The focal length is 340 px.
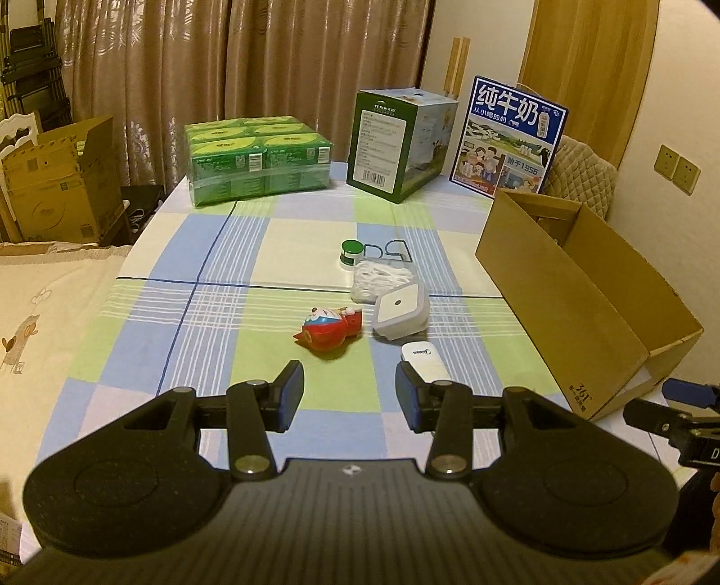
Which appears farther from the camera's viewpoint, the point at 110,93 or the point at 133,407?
the point at 110,93

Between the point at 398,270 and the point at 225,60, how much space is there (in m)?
1.359

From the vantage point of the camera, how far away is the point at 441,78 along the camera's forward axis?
3.580 feet

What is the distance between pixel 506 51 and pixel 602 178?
46.7cm

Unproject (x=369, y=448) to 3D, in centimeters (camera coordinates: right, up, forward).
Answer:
(1.5, -14.4, 27.3)

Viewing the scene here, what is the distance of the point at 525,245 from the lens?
0.406 meters

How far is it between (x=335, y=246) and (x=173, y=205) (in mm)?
312

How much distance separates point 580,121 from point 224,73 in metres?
1.400

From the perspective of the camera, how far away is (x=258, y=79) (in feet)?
4.096

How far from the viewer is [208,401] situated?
0.303ft

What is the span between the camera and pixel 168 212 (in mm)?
518

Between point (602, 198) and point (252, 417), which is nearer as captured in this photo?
point (252, 417)

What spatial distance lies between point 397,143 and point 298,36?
109.4 centimetres

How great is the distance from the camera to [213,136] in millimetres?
560

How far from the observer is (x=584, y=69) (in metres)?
0.599

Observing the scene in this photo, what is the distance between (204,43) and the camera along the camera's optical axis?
3.630 feet

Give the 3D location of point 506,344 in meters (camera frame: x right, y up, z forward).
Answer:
(0.198, -0.074, 0.393)

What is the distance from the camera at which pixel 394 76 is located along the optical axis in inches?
53.22

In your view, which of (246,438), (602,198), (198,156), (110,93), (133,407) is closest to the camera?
(246,438)

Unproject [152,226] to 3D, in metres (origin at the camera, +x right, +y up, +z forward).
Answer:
(-0.329, 0.099, 0.480)

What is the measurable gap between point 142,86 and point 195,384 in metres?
1.585

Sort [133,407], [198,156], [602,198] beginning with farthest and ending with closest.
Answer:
[602,198] → [198,156] → [133,407]

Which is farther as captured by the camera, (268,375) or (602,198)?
(602,198)
